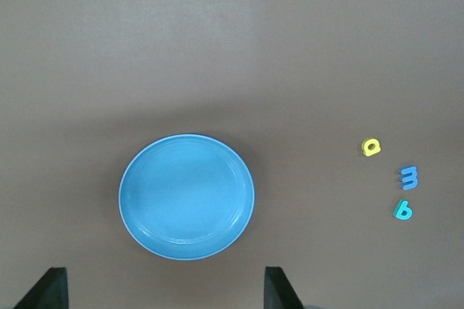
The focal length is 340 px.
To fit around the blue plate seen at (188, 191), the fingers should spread 19.7 cm.
